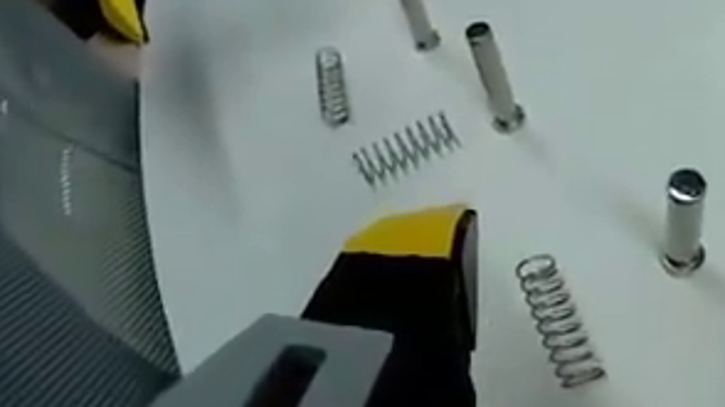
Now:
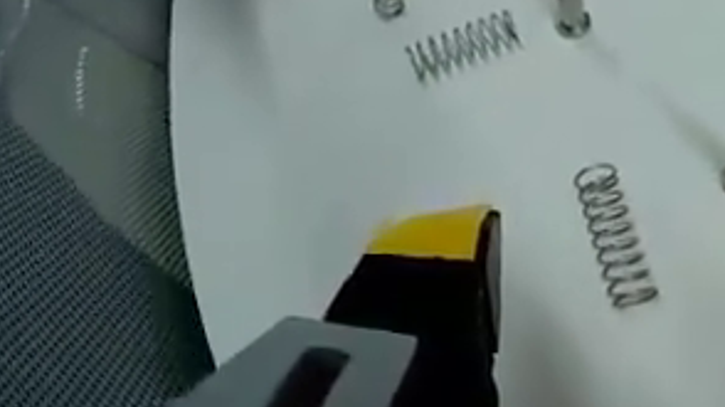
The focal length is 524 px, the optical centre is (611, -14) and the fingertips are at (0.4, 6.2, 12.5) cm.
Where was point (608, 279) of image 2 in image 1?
[555, 361]
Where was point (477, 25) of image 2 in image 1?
[416, 128]
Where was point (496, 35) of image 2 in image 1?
[437, 136]
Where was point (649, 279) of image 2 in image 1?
[595, 360]
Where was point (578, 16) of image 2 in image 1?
[511, 110]
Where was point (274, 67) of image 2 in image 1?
[237, 179]
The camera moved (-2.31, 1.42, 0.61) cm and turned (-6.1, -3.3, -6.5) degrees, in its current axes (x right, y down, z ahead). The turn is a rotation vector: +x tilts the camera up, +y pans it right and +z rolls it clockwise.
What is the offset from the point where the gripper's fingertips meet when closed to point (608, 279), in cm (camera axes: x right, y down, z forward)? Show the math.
Same point in image 1: (555, 361)
Lens distortion: too large to triangulate
Depth ≈ 15.6 cm
Right of the camera ≈ -0.1 cm
Down from the camera ≈ 9.8 cm
Offset = (right, down, depth) − fingertips = (-0.1, 9.8, 15.6) − (0.4, 6.2, 12.5) = (-0.5, 3.6, 3.1) cm
If I closed now, would that point be between the fingertips? no
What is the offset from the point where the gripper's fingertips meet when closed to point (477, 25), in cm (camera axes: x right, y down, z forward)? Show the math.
Same point in image 1: (416, 128)
Lens distortion: too large to triangulate
Depth ≈ 24.6 cm
Right of the camera ≈ -6.5 cm
Down from the camera ≈ 1.9 cm
Offset = (right, down, depth) − fingertips = (-6.5, 1.9, 24.6) − (0.4, 6.2, 12.5) = (-6.9, -4.3, 12.1) cm
If I closed now, would that point be between the fingertips? no
